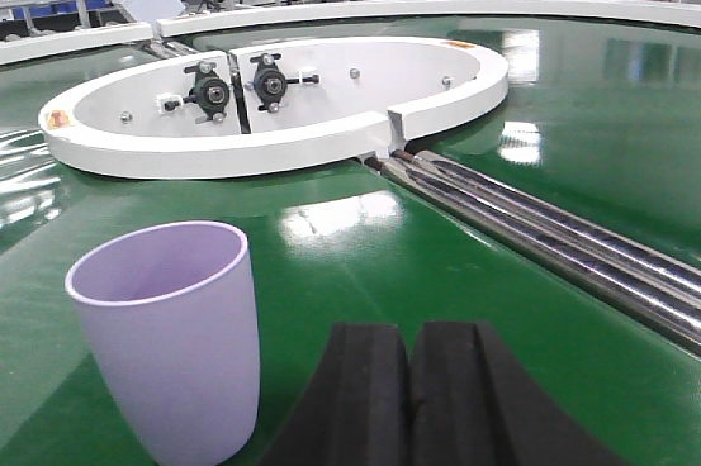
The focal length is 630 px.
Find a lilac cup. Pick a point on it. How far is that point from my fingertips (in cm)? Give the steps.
Where the fingertips would meet: at (404, 358), depth ≈ 12.0 cm
Lilac cup: at (169, 340), depth ≈ 26.8 cm
Forward = object depth - fingertip depth = 26.8 - 12.0 = 14.8 cm
Right of the fingertips ≈ -10.0 cm
Down from the fingertips ≈ 2.9 cm
Straight-line distance = sqrt(forward^2 + right^2 + down^2) = sqrt(14.8^2 + (-10.0)^2 + 2.9^2) = 18.1 cm
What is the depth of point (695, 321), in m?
0.39
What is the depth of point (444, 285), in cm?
43.8
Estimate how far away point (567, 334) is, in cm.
37.9
